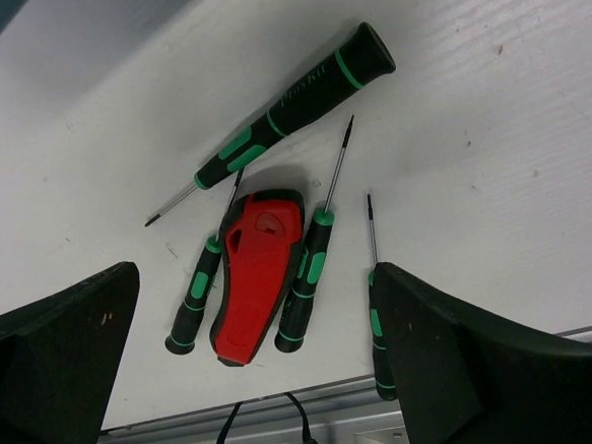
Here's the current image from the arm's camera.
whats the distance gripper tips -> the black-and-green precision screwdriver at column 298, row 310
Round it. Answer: Approx. 8 centimeters.
